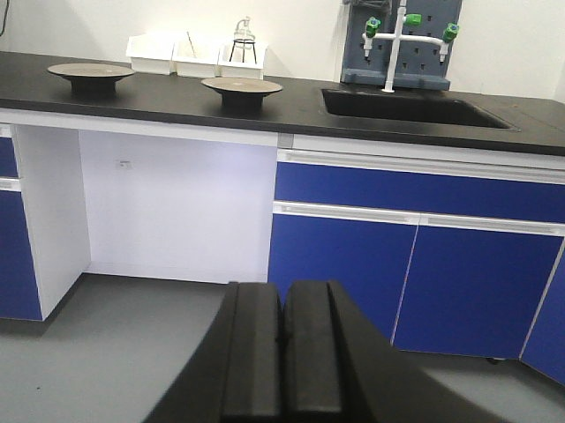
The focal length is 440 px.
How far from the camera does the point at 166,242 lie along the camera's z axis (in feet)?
5.37

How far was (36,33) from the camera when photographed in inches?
67.81

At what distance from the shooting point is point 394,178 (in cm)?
112.7

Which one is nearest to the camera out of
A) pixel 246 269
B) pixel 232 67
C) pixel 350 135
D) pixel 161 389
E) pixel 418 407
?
pixel 418 407

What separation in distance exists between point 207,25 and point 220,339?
1.77m

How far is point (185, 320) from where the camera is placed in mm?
1517

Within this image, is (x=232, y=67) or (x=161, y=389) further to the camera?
(x=232, y=67)

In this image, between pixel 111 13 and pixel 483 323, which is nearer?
pixel 483 323

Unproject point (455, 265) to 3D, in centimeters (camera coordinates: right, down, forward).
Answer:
(47.8, 18.6, 121.6)

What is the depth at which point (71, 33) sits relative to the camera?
1.72 meters

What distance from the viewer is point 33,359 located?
1.30m

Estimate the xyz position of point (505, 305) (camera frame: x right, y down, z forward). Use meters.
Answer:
(0.635, 0.304, 1.254)

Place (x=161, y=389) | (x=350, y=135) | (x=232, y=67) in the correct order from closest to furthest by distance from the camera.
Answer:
1. (x=350, y=135)
2. (x=161, y=389)
3. (x=232, y=67)

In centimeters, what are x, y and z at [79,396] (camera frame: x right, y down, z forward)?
(-54.9, 53.8, 120.0)

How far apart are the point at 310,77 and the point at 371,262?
0.86 meters

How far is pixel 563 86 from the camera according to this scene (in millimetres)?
1721

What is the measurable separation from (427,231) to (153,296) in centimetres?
101.2

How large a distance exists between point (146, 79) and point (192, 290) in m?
0.79

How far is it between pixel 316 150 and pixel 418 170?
26.5 centimetres

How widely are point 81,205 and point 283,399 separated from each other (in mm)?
1637

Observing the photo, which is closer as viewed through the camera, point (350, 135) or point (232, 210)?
point (350, 135)

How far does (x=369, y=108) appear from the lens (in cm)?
156.5

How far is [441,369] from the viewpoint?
4.495 ft
